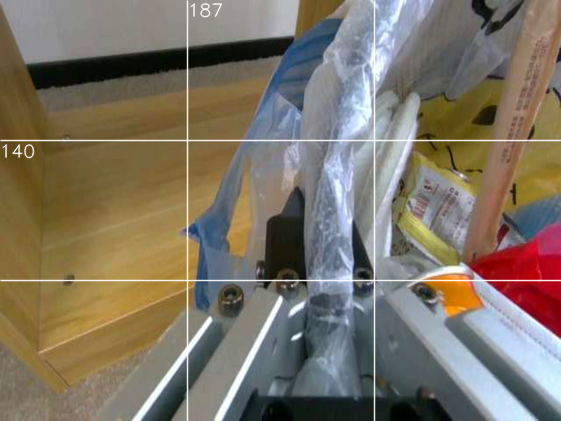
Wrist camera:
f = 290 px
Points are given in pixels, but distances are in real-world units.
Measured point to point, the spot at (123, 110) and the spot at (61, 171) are 15 centimetres apart.
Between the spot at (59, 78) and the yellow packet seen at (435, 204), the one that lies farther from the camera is the spot at (59, 78).
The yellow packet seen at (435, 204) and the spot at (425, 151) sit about 3 centimetres from each other.
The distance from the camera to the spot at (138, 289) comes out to 38 centimetres.
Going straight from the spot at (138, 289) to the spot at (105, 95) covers 53 centimetres.
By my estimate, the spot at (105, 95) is 73 centimetres from the camera.
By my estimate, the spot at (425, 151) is 20 centimetres from the camera.
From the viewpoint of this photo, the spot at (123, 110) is 56 centimetres away.
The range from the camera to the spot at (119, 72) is 77 centimetres.
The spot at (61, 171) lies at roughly 46 centimetres from the camera.
